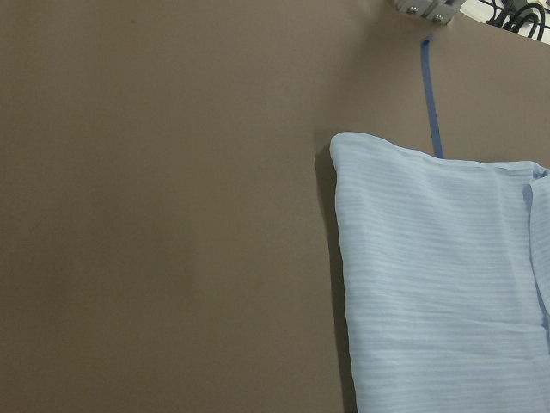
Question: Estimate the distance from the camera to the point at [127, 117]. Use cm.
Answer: 28.3

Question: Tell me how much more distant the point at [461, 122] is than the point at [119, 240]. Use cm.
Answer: 13.9

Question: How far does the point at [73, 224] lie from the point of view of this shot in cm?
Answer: 24.9

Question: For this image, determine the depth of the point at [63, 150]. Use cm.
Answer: 26.1

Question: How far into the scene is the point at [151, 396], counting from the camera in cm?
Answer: 23.2

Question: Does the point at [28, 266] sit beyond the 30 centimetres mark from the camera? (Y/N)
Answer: N

